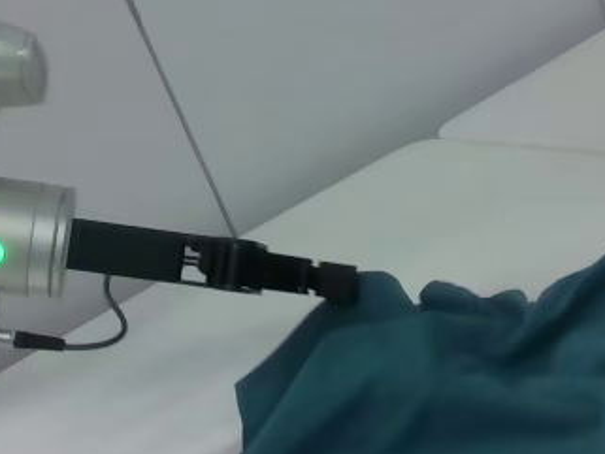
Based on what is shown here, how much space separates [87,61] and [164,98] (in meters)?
0.07

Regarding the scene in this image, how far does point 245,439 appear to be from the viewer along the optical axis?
544mm

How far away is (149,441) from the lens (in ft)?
2.03

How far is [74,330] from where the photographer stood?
860 millimetres

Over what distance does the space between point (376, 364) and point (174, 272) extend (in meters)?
0.10

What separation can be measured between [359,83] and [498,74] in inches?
5.18

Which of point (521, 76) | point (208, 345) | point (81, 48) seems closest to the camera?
point (208, 345)

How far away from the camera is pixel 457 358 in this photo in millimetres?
516

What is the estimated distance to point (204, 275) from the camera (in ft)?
1.76

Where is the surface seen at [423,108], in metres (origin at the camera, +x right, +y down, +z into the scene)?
(0.103, -0.102, 0.984)

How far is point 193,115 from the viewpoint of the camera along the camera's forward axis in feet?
2.97

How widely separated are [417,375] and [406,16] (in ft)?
1.69

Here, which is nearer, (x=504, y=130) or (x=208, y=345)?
(x=208, y=345)

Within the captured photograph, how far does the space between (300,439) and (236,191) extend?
1.477 ft

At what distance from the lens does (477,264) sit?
0.66m

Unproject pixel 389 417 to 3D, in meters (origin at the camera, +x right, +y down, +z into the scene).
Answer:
(0.037, 0.082, 0.499)

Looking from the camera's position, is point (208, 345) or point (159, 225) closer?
point (208, 345)

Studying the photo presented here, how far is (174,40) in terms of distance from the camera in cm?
88.7

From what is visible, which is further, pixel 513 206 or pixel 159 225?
pixel 159 225

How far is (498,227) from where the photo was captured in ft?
2.28

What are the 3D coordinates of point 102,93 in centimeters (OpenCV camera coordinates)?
(-15.4, -10.4, 87.3)

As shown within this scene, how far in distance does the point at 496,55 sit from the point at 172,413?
50.1cm

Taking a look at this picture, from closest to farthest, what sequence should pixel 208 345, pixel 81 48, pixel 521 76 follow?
pixel 208 345
pixel 81 48
pixel 521 76
